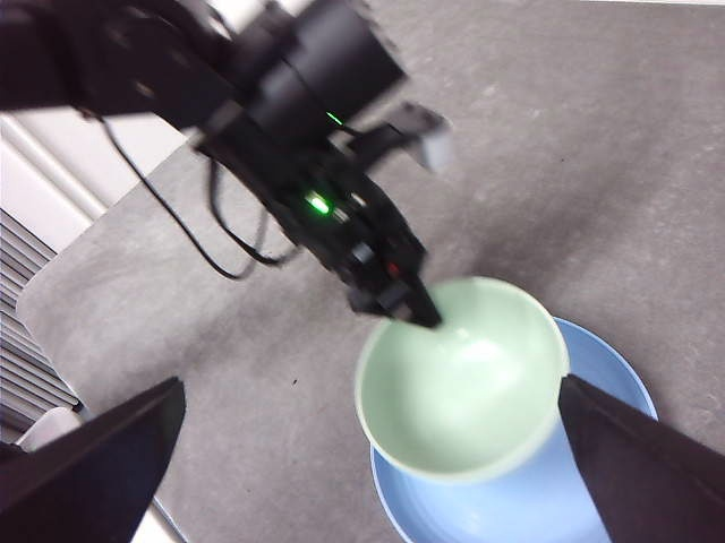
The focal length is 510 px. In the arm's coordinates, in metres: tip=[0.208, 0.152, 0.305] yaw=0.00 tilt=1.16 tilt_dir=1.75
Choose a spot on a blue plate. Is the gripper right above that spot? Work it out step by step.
Blue plate: pixel (539, 502)
Spot straight below the gripper: below the picture
Offset right in the picture ≈ 0.016 m
Offset up in the picture ≈ 0.061 m
Picture right, in the arm's axes = (cos(yaw), sin(yaw)) = (cos(0.00), sin(0.00)) = (1.000, 0.000)
Picture up, in the arm's axes = (-sin(yaw), cos(yaw)) = (0.000, 1.000)
Move = offset right × picture right + offset up × picture up = 0.016 × (1.000, 0.000) + 0.061 × (0.000, 1.000) = (0.016, 0.061) m
Target = tip + move = (0.208, 0.152) + (0.016, 0.061) = (0.224, 0.213) m
Length of the move = √(0.016² + 0.061²) = 0.063 m
Lined up (within 0.02 m)? 0.063 ≥ 0.02, so no
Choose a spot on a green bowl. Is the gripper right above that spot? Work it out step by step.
Green bowl: pixel (457, 398)
Spot straight below the gripper: below the picture
Offset right in the picture ≈ -0.017 m
Offset up in the picture ≈ 0.105 m
Picture right, in the arm's axes = (cos(yaw), sin(yaw)) = (cos(0.00), sin(0.00)) = (1.000, 0.000)
Picture up, in the arm's axes = (-sin(yaw), cos(yaw)) = (0.000, 1.000)
Move = offset right × picture right + offset up × picture up = -0.017 × (1.000, 0.000) + 0.105 × (0.000, 1.000) = (-0.017, 0.105) m
Target = tip + move = (0.208, 0.152) + (-0.017, 0.105) = (0.191, 0.257) m
Length of the move = √((-0.017)² + 0.105²) = 0.106 m
Lined up (within 0.02 m)? 0.106 ≥ 0.02, so no
